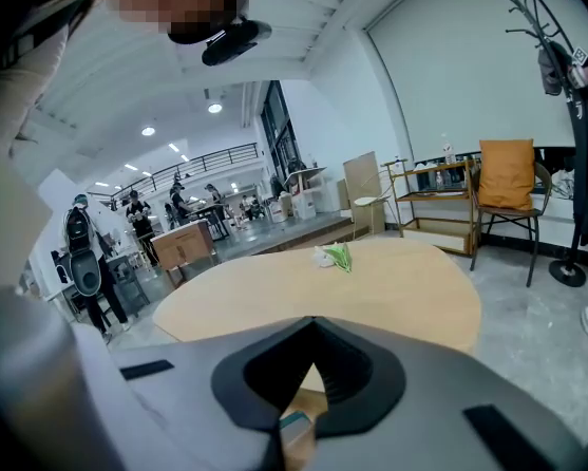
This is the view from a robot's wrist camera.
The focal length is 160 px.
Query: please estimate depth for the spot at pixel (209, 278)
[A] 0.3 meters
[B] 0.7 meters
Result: [B]
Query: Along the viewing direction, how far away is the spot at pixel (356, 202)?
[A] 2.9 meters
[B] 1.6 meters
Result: [B]
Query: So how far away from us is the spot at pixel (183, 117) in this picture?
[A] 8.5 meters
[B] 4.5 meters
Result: [B]
